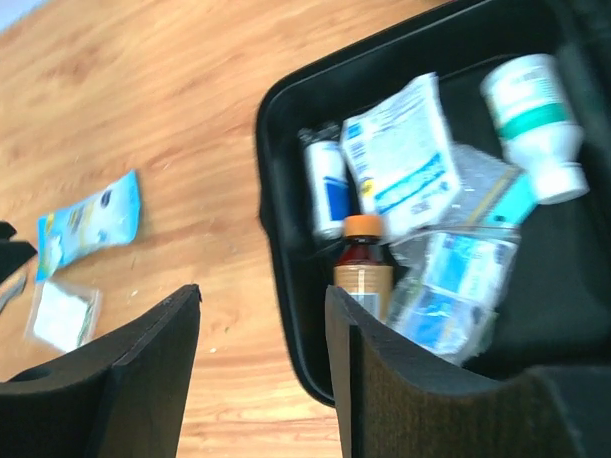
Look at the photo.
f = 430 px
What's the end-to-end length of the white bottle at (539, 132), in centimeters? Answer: Roughly 10.5 cm.
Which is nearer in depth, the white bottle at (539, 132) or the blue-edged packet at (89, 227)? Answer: The white bottle.
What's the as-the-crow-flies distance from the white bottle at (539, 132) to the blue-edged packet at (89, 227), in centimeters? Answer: Roughly 46.4 cm.
